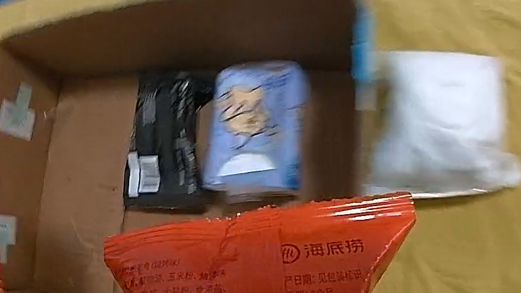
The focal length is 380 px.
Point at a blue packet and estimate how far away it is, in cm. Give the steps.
Position in the image: (255, 132)
Opposite edges: (249, 198), (258, 63)
Size in pixels = sqrt((258 - 249)^2 + (198 - 63)^2) = 135 px
True size ≈ 10.5 cm
Depth = focal length * true size / size in pixels = 380 * 10.5 / 135 = 29.6 cm
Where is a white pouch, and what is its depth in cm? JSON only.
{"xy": [441, 119], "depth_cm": 24.0}
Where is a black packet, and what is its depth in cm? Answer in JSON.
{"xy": [166, 137], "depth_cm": 32.2}
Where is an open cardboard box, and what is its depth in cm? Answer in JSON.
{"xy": [63, 162], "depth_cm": 37.7}
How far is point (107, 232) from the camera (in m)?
0.349
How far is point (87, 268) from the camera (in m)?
0.352
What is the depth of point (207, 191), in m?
0.321
